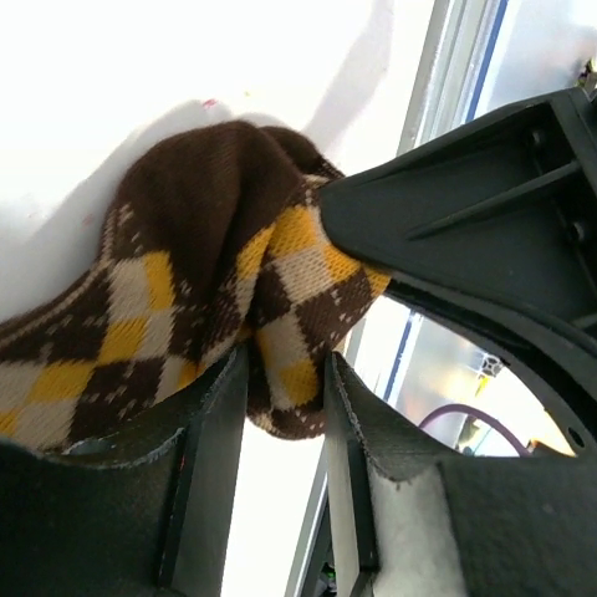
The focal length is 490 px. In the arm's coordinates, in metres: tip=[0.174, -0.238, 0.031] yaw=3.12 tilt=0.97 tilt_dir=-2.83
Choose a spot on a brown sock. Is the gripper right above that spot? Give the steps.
Brown sock: at (215, 258)
Spot straight below the gripper: (221, 327)
Offset right in the picture ~ -0.012 m
Offset up in the picture ~ 0.037 m
Picture right, in the arm's axes = (cos(yaw), sin(yaw)) = (cos(3.12), sin(3.12)) = (-1.000, 0.022)
Picture up, in the arm's axes = (-sin(yaw), cos(yaw)) = (-0.022, -1.000)
Move = offset right * picture right + offset up * picture up = -0.012 * (-1.000, 0.022) + 0.037 * (-0.022, -1.000) = (0.011, -0.037) m
Goal = tip + move = (0.174, -0.238) + (0.011, -0.037) = (0.185, -0.275) m
Distance to move = sqrt(0.011**2 + (-0.037)**2) = 0.039 m
Lined up (within 0.02 m)? 0.039 >= 0.02, so no
